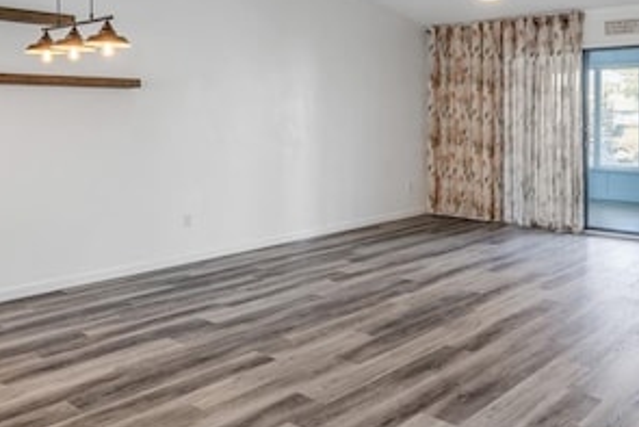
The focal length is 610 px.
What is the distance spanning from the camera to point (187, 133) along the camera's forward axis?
6173mm

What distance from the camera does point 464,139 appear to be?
28.4 ft

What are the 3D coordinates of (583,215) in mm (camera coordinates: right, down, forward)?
(3270, -15, 7638)

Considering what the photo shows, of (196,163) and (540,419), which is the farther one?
(196,163)

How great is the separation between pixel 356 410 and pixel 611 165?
842 cm

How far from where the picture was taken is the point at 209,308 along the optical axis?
491 cm

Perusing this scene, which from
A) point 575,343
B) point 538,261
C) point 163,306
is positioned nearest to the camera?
point 575,343

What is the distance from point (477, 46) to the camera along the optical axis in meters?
8.25

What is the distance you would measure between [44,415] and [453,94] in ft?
22.5

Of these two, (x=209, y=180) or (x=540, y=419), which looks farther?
(x=209, y=180)

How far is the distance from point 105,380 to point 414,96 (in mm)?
6375

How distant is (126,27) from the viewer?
18.3 ft

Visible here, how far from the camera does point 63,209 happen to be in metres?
5.41

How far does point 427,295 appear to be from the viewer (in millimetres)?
5157

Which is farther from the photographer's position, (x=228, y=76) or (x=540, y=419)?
(x=228, y=76)

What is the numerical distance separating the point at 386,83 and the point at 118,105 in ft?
13.1

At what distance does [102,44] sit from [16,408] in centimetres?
197

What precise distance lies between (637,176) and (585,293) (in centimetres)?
572

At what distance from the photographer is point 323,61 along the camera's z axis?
7.44 m

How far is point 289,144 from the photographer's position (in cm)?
719

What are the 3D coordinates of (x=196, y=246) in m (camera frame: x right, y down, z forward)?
(-1.26, 0.29, 6.42)

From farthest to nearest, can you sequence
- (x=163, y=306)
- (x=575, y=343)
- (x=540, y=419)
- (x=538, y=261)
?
(x=538, y=261) → (x=163, y=306) → (x=575, y=343) → (x=540, y=419)

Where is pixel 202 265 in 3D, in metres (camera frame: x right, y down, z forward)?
(-1.16, 0.47, 6.25)
